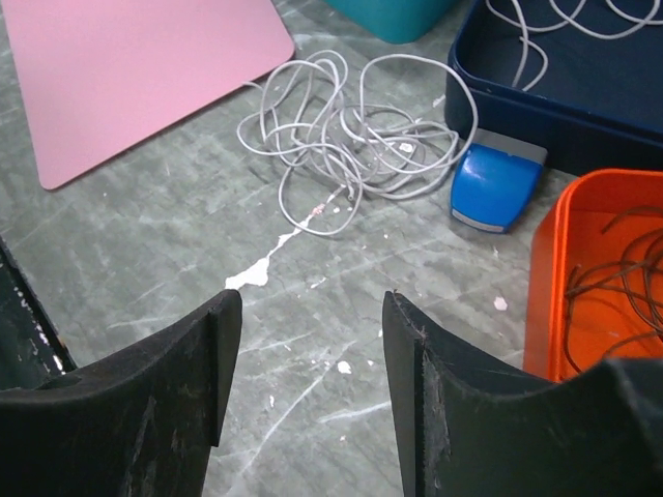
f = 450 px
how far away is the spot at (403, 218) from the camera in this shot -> 0.275 m.
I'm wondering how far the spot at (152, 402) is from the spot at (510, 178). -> 0.224 m.
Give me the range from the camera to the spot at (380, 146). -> 0.292 m.
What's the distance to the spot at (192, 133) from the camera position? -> 0.324 m.
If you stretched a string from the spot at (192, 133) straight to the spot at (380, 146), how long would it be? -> 0.138 m.
